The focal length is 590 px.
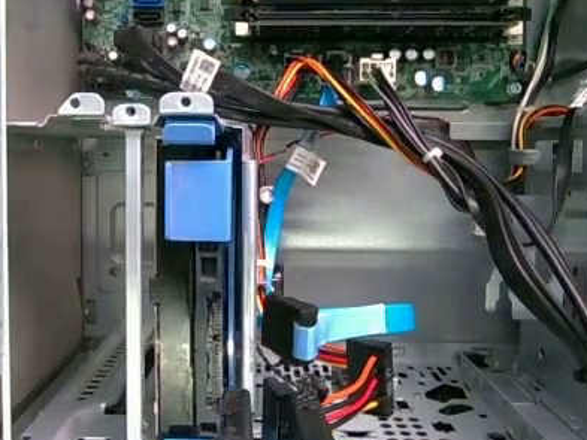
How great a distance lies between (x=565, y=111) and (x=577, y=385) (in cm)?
13.1

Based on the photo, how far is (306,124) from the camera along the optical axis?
27.4cm

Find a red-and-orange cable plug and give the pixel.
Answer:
(365, 373)

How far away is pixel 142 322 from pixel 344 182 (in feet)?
0.595

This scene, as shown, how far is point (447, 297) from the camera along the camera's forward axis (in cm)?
35.9

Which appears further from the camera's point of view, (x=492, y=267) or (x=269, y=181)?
(x=492, y=267)

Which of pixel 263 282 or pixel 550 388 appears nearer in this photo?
pixel 263 282

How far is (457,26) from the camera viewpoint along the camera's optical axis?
30.4 cm

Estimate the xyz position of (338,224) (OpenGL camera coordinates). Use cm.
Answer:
(2.5, -0.2, -35.2)

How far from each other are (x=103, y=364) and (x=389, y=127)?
178 mm

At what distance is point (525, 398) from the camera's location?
0.311m

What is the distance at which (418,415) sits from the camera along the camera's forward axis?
28.6 centimetres

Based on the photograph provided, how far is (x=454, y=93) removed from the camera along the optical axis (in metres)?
0.329

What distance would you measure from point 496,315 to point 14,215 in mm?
272

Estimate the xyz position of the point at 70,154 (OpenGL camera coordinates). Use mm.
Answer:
(-124, 36, -317)

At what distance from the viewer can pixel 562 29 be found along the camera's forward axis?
1.101ft

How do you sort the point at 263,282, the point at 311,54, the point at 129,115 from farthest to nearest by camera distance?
1. the point at 311,54
2. the point at 263,282
3. the point at 129,115

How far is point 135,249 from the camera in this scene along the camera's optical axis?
19.2cm
